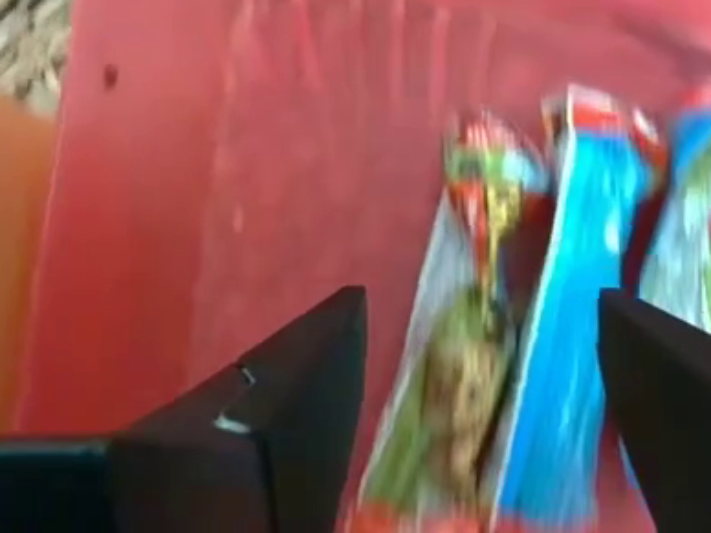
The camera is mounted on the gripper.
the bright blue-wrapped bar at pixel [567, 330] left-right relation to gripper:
Right
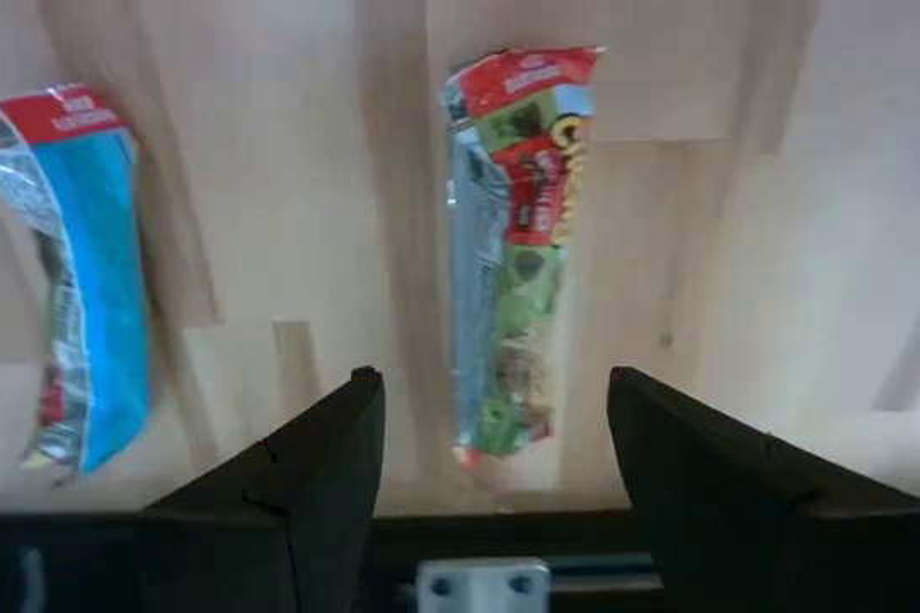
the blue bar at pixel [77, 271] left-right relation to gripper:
Left
